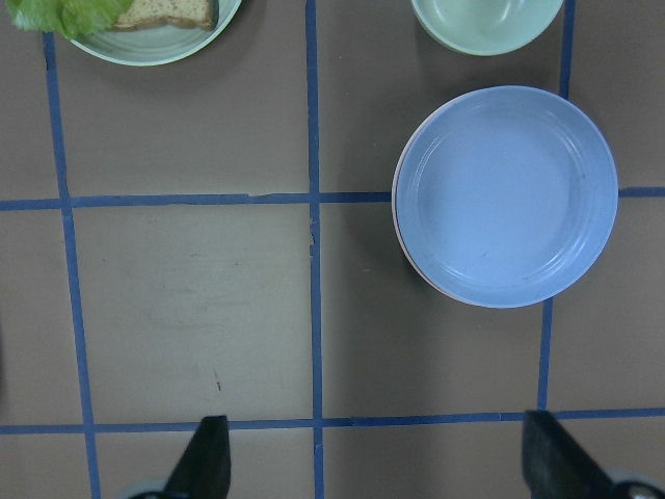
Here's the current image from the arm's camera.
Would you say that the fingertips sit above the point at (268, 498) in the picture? yes
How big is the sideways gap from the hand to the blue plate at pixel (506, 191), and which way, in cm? right: 15.3
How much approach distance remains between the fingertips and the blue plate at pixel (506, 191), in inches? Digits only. 12.8
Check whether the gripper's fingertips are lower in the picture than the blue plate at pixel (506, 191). yes
